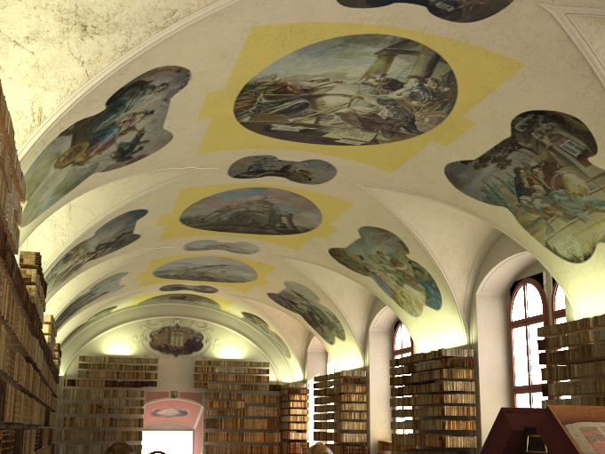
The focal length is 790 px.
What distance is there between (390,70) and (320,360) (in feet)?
77.9

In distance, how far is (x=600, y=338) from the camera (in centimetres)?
1394

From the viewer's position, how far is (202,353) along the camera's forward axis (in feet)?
117

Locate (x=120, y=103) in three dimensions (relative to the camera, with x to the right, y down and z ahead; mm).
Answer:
(-2673, -1809, 11574)

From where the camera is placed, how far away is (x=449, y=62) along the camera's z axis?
12.5 metres

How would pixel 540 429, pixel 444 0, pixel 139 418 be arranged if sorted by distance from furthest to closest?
1. pixel 139 418
2. pixel 444 0
3. pixel 540 429

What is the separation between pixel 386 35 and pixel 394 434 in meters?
13.7

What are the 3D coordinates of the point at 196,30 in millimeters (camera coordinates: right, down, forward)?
(-1398, -2589, 10478)

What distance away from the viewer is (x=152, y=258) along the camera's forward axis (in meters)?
25.5

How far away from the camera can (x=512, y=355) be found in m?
20.0

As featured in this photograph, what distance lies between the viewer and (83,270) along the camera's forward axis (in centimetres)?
2192

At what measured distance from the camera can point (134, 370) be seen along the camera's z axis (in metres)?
34.0

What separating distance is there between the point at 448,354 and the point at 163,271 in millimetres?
12355

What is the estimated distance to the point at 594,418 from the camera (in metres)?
5.97

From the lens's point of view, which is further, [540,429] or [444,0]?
[444,0]

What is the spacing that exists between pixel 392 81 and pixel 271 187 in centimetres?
640

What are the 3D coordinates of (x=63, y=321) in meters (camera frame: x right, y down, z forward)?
(-8.50, 3.35, 27.71)

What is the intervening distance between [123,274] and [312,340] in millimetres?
10783

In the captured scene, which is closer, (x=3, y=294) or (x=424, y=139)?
(x=3, y=294)

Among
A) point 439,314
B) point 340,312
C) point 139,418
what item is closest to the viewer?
point 439,314

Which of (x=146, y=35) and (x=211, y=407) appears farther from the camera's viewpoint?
(x=211, y=407)

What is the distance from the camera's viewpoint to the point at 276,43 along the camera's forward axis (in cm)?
1171

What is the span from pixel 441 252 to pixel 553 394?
5.60 m
